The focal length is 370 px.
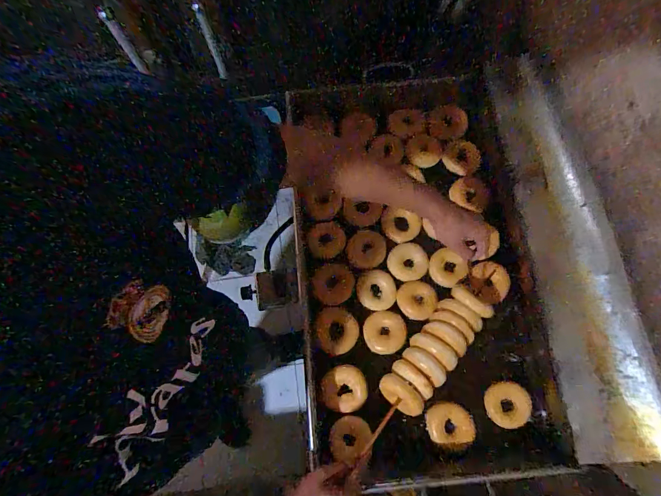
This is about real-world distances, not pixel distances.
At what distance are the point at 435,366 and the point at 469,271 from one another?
247 millimetres

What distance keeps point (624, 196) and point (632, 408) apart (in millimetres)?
371

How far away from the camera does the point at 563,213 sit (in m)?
0.736

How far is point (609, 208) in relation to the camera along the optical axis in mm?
677

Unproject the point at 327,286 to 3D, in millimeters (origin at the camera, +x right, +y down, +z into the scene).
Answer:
(-6, 87, 824)

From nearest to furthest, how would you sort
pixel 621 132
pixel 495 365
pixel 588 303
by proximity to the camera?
pixel 621 132 → pixel 588 303 → pixel 495 365

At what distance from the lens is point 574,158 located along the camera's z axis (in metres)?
0.701

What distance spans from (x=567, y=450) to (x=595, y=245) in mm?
382

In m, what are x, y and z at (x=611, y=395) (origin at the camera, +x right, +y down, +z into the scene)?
(0.503, 0.264, 0.655)

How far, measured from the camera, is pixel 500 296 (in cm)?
80.1

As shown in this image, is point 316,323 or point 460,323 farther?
point 316,323

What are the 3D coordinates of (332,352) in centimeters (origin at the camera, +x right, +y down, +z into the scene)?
(0.5, 22.8, 79.4)

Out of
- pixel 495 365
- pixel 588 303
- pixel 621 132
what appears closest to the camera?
pixel 621 132

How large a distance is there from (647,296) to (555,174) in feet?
0.897

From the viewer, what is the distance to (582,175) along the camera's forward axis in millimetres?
696

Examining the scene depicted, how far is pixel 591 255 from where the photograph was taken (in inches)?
27.86

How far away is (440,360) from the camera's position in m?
0.693

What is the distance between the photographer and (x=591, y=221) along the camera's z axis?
2.304 ft

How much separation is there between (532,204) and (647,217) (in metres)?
0.188

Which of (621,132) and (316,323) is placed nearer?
(621,132)

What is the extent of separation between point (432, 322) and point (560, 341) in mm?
253

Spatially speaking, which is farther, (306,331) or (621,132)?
(306,331)

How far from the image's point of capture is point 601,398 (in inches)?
26.11
